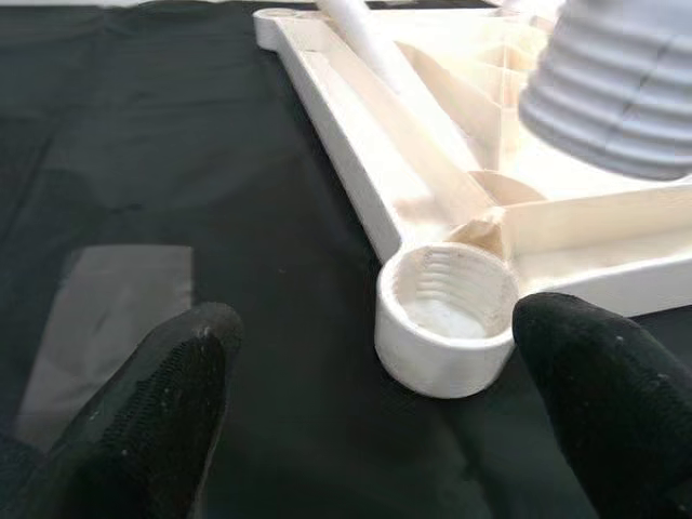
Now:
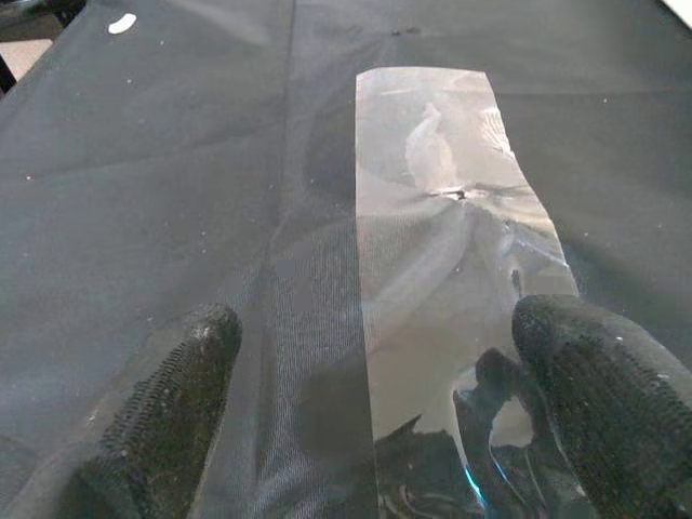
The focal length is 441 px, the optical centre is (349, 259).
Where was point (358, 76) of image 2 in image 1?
[71, 253]
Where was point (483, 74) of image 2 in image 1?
[190, 249]
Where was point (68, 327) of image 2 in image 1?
out of view
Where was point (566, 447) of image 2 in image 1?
on the gripper
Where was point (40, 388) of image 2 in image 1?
out of view
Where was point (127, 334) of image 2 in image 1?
out of view
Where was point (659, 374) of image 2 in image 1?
on the gripper
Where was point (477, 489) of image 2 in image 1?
out of view
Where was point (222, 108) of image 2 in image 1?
out of view
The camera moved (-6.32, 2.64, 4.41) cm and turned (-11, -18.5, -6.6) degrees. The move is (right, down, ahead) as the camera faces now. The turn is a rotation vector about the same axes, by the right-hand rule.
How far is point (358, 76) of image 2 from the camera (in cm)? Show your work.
In image 1: (71, 253)
Lens distortion: small
Without the rotation = (71, 253) rotated by (11, 18.5, 6.6) degrees = (244, 152)
Disparity in x = 244 − 358 = -114 px
Pixels from centre = 244 − 349 = -105 px
Depth = (focal length × move right − pixels from centre × move ahead) / disparity = (441 × (-6.32) − (-105) × 4.41) / (-114) = (-2787.12 − (-463.05)) / (-114) = -2324.07 / (-114) = 20.4 cm
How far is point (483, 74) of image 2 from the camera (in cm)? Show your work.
In image 1: (190, 249)
Lens distortion: small
Without the rotation = (190, 249) rotated by (11, 18.5, 6.6) degrees = (344, 156)
Disparity in x = 344 − 483 = -139 px
Pixels from centre = 344 − 349 = -5 px
Depth = (focal length × move right − pixels from centre × move ahead) / disparity = (441 × (-6.32) − (-5) × 4.41) / (-139) = (-2787.12 − (-22.05)) / (-139) = -2765.07 / (-139) = 19.9 cm
